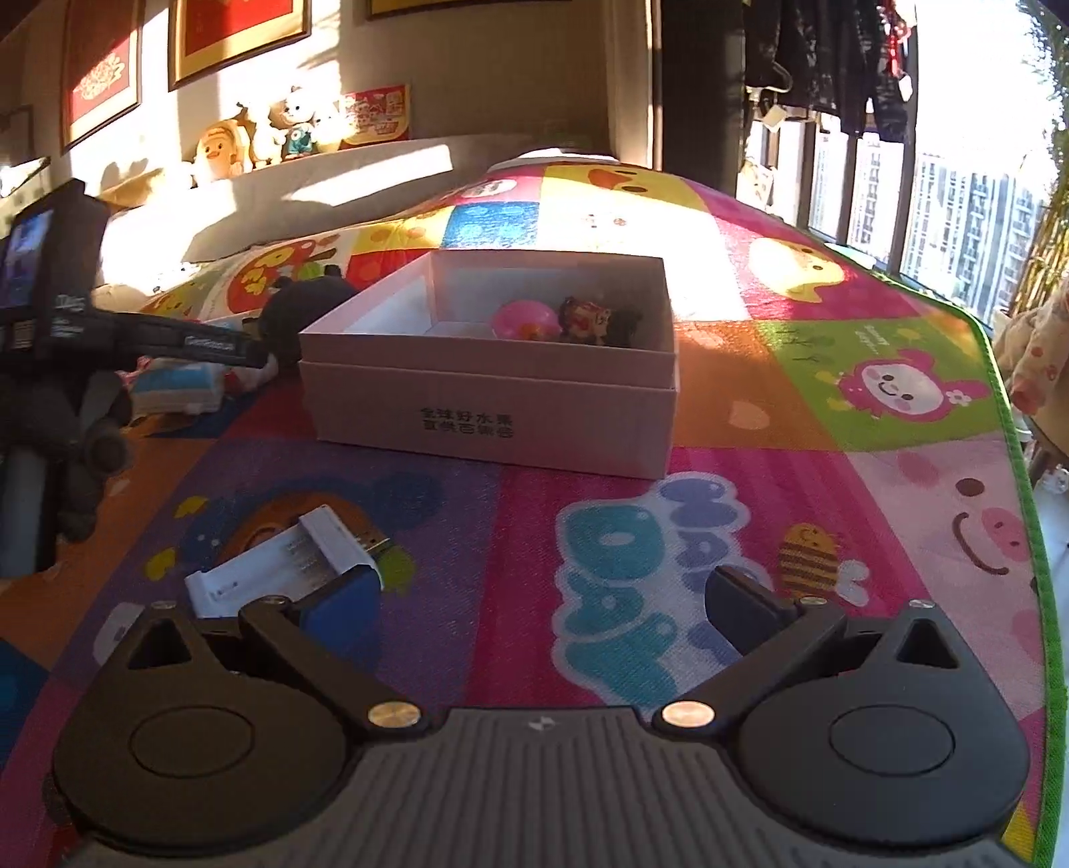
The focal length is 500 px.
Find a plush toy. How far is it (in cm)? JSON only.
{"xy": [304, 311], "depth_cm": 32.3}
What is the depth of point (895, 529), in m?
0.204
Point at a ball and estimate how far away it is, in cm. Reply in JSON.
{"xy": [525, 321], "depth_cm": 34.2}
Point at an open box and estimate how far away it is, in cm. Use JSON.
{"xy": [495, 374], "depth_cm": 22.6}
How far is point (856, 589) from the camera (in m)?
0.178
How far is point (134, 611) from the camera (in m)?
0.163
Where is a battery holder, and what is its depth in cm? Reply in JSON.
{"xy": [288, 565], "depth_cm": 18.4}
